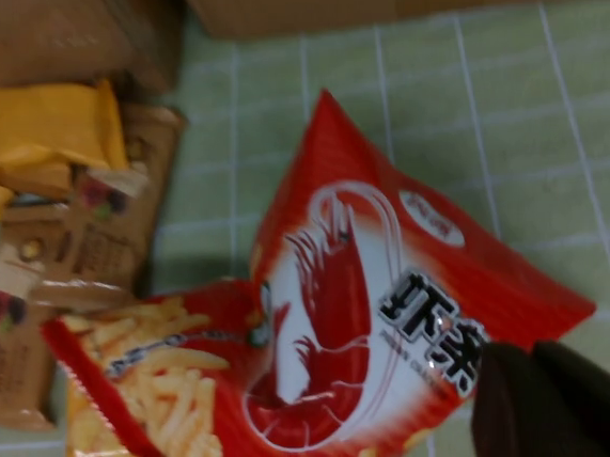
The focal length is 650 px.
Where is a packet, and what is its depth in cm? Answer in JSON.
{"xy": [10, 363], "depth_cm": 37.5}
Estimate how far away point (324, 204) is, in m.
0.295
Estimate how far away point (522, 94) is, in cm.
38.2
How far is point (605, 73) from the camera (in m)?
0.374
